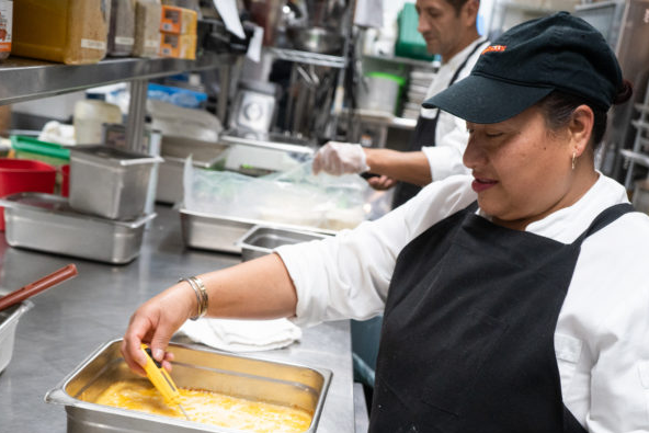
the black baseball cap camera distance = 5 ft
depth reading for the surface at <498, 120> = 5 ft
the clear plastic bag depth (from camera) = 8 ft
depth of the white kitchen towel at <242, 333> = 6 ft
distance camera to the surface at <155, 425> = 5 ft
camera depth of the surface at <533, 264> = 5 ft
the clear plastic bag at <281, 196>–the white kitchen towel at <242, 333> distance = 2 ft
